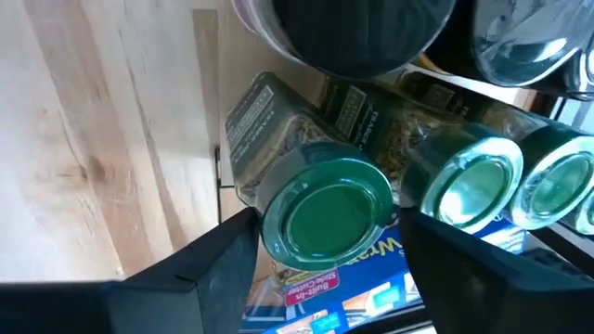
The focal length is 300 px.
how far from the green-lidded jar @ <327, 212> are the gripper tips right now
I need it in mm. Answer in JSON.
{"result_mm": 15}
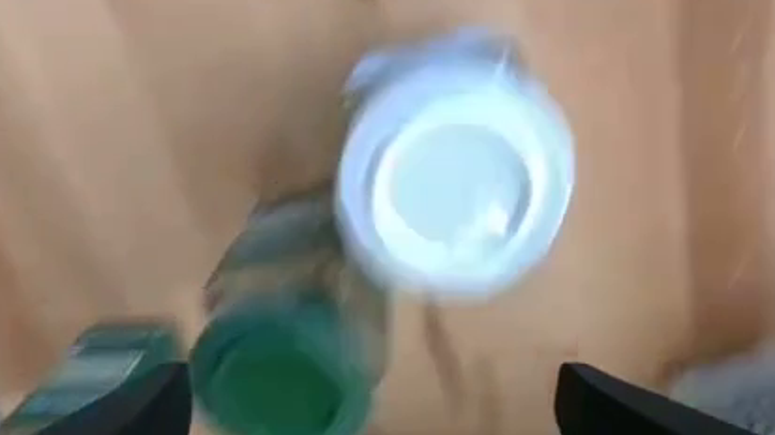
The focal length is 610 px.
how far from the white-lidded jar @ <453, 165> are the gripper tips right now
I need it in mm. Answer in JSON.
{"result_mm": 45}
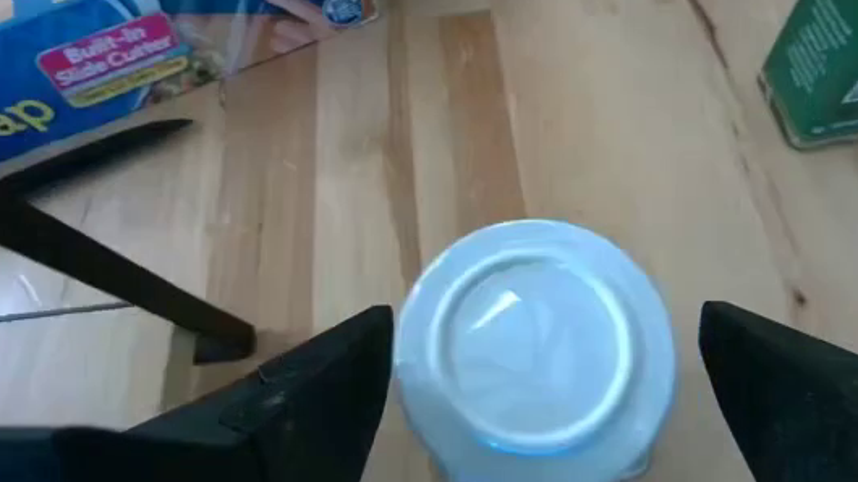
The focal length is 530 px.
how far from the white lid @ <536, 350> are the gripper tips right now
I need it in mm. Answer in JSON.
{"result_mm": 27}
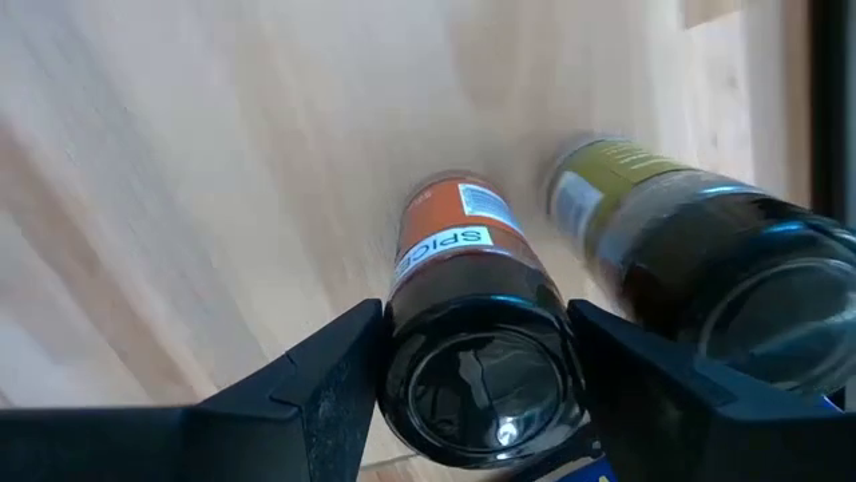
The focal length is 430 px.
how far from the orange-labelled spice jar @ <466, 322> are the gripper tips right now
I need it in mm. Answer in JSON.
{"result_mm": 28}
